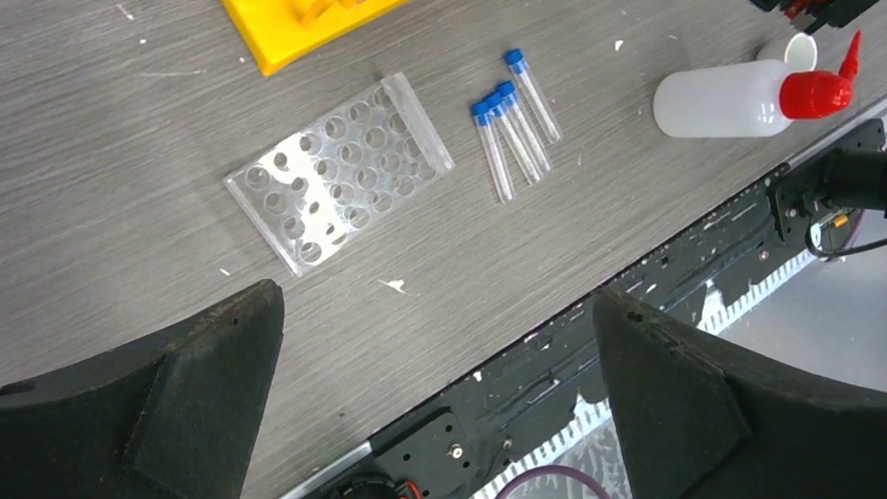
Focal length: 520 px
<question>Suppose a grasp at the current spot misses the lid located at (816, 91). Seen from the camera, which side of the empty grasp is the lid on, right or left?
[A] right
[B] left</question>
<answer>A</answer>
<question>If the gripper shifted slightly left, as seen from its camera, would its distance to the lid become larger or smaller?
[A] smaller
[B] larger</question>
<answer>B</answer>
<question>After a pan to centre the white squeeze bottle located at (745, 99) that goes twice as far as needed, on which side of centre does the white squeeze bottle located at (745, 99) end up, right or left?
[A] left
[B] right</question>
<answer>A</answer>
